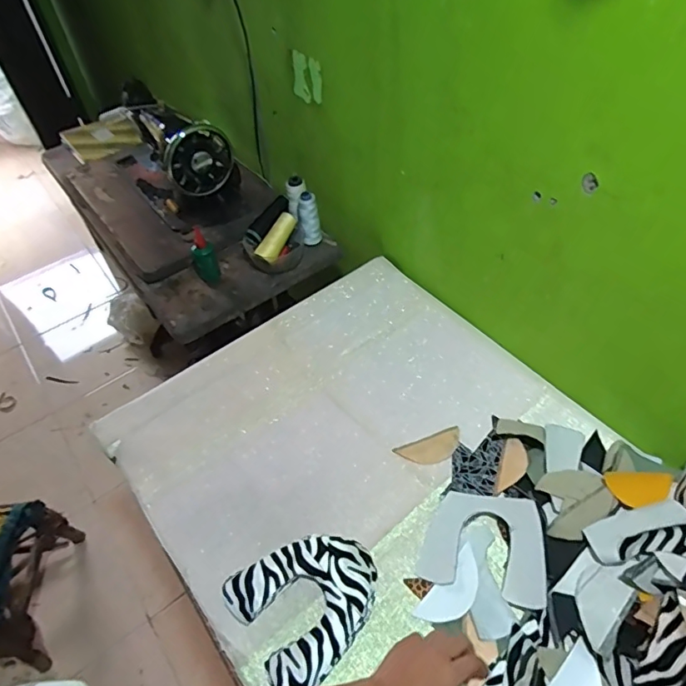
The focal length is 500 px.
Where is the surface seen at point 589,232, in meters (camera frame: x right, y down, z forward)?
(0.300, -0.134, 0.614)

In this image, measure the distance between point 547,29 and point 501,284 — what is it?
0.343 meters

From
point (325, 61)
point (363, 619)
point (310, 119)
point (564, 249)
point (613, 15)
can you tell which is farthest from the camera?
point (310, 119)

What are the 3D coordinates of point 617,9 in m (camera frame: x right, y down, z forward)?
(0.250, -0.304, 0.460)

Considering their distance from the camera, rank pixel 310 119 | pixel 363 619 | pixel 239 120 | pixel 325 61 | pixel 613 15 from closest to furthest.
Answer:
pixel 613 15 < pixel 363 619 < pixel 325 61 < pixel 310 119 < pixel 239 120

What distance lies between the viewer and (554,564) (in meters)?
0.601

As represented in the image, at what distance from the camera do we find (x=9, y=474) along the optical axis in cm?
154.5

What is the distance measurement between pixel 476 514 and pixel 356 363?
0.312 meters

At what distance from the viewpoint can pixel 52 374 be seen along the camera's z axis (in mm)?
1798

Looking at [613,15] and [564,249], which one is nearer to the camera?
[613,15]

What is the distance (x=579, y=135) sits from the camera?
55.7 cm

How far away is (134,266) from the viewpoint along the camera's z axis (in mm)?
1025

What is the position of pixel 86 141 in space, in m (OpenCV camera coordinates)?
(-0.671, -0.526, 1.318)

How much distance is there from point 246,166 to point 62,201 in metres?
1.649

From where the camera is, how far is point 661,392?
0.667 metres

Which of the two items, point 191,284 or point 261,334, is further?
point 191,284

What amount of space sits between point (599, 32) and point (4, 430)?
1865 mm

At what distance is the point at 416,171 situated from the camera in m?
0.817

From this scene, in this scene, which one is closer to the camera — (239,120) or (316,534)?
(316,534)

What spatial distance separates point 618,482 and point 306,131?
829 mm

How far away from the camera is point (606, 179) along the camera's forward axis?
1.845 feet

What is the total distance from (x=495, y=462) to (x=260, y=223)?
2.035ft

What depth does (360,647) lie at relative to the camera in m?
0.593
